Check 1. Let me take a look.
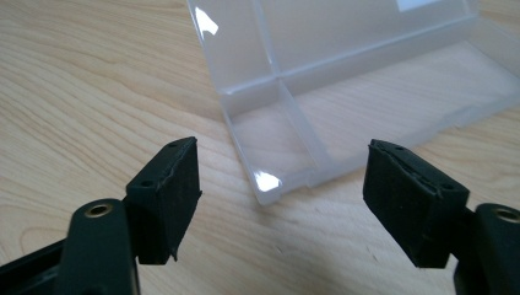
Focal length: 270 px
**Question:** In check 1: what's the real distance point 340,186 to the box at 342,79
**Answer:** 87 millimetres

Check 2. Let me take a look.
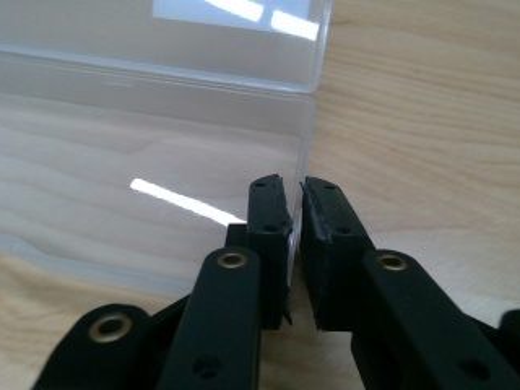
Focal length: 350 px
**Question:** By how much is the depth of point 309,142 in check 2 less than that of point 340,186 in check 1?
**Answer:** 29 millimetres

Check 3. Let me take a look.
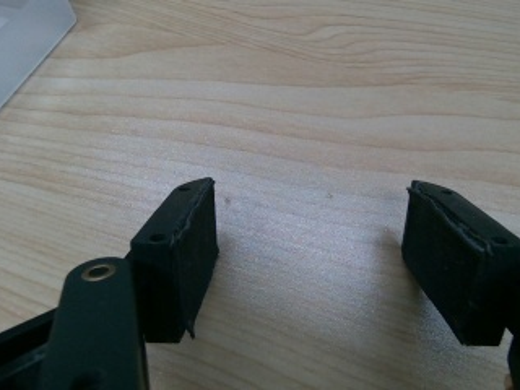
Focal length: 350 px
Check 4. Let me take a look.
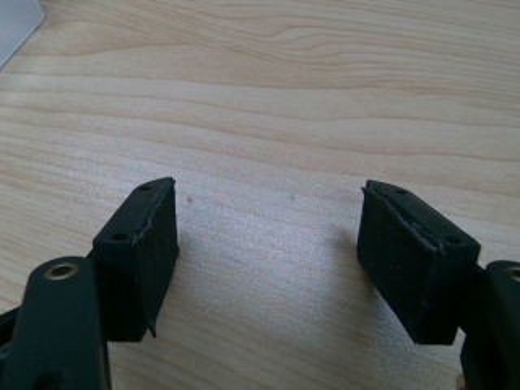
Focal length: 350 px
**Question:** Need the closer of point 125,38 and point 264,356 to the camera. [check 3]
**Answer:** point 264,356

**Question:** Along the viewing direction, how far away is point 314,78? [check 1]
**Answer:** 192 millimetres

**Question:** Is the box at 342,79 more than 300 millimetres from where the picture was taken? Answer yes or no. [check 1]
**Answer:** no

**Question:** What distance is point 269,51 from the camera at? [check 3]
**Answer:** 151 millimetres

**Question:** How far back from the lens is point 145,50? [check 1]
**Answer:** 230 millimetres

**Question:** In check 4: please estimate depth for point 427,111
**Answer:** 141 millimetres

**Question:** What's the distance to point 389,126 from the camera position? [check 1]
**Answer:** 175 millimetres

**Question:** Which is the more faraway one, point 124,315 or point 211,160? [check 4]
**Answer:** point 211,160

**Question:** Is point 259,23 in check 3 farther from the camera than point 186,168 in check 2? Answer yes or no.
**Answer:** yes

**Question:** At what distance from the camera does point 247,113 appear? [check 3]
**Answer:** 135 millimetres

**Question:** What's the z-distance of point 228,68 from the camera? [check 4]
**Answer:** 146 millimetres

